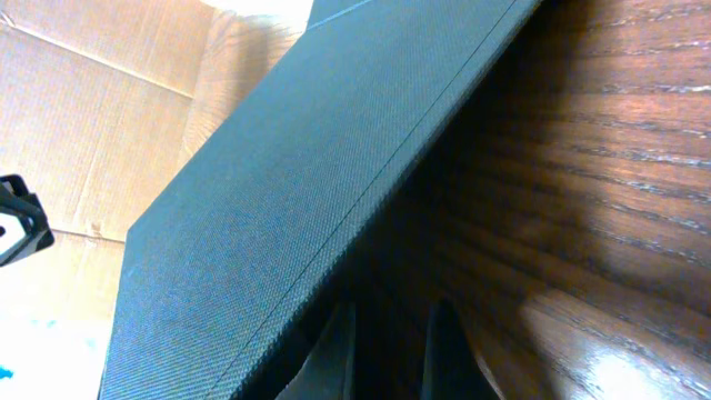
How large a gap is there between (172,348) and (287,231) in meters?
0.038

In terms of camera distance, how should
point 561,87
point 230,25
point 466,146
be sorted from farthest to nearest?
point 230,25, point 466,146, point 561,87

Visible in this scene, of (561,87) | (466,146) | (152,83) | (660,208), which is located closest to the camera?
(660,208)

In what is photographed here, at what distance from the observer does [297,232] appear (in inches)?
3.06

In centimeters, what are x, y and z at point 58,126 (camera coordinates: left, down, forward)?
(63.1, -15.5, 76.6)

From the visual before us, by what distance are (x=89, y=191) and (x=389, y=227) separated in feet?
3.033

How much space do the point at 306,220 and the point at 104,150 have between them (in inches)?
36.72

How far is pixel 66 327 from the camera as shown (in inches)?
34.67

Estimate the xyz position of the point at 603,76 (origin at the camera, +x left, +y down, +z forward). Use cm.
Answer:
(-5.7, -2.8, 8.1)

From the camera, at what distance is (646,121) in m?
0.073

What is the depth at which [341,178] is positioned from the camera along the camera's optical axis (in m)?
0.080

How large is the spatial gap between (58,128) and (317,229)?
0.946 m

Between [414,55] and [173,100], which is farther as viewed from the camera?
[173,100]

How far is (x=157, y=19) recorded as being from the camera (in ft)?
2.643

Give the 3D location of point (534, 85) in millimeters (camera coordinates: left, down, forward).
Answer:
(-49, -30, 96)

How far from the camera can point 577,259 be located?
0.079 m

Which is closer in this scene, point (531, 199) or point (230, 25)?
point (531, 199)

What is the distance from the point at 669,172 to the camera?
6.8 cm

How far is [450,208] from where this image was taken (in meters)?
0.113

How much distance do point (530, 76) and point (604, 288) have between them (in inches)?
2.25

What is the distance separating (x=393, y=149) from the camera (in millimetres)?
74

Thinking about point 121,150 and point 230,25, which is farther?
point 121,150

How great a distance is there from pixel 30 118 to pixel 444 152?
947mm
